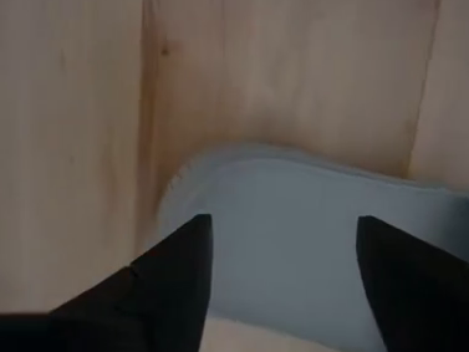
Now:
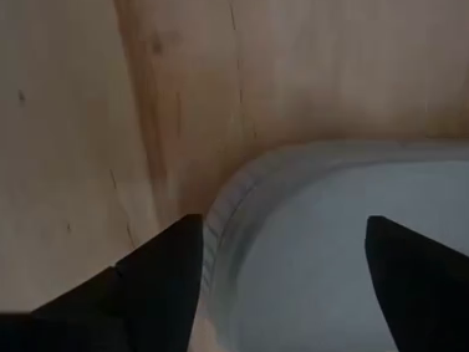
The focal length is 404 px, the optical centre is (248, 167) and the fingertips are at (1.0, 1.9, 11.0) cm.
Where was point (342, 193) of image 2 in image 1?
[283, 190]
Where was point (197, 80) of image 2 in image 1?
[189, 83]
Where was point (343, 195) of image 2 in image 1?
[284, 193]
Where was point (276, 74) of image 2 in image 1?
[249, 89]
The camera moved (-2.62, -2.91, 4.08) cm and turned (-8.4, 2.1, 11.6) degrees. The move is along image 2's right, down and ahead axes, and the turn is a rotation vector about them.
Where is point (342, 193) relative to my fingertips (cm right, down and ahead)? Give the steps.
In image 1: (283, 190)
Lens distortion: small
With the camera's turn undone = (283, 190) rotated by (8.4, -2.1, -11.6) degrees = (266, 125)
Disparity in x = 266 - 342 = -76 px
Pixels from centre = 266 - 248 = 18 px
Depth = (focal length × move right - pixels from centre × move ahead) / disparity = (404 × (-2.62) - 18 × 4.08) / (-76) = (-1058.48 - 73.44) / (-76) = -1131.92 / (-76) = 14.9 cm
Right of the camera = (x - centre x) × depth / focal length = (342 - 248) × 14.9 / 404 = 3.5 cm
Down from the camera = (y - centre y) × depth / focal length = (193 - 167) × 14.9 / 404 = 1.0 cm
From the fingertips = (right, down, depth) - fingertips = (3.5, 1.0, 14.9) - (1.0, 1.9, 11.0) = (2.5, -0.9, 3.9) cm
Is that point where the fingertips would close? no
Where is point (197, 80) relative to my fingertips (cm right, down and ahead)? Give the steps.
In image 1: (189, 83)
Lens distortion: small
With the camera's turn undone = (189, 83) rotated by (8.4, -2.1, -11.6) degrees = (149, 34)
Disparity in x = 149 - 197 = -48 px
Pixels from centre = 149 - 248 = -99 px
Depth = (focal length × move right - pixels from centre × move ahead) / disparity = (404 × (-2.62) - (-99) × 4.08) / (-48) = (-1058.48 - (-403.92)) / (-48) = -654.56 / (-48) = 13.6 cm
Right of the camera = (x - centre x) × depth / focal length = (197 - 248) × 13.6 / 404 = -1.7 cm
Down from the camera = (y - centre y) × depth / focal length = (80 - 167) × 13.6 / 404 = -2.9 cm
From the fingertips = (right, down, depth) - fingertips = (-1.7, -2.9, 13.6) - (1.0, 1.9, 11.0) = (-2.7, -4.8, 2.6) cm
Is that point where the fingertips would close? no
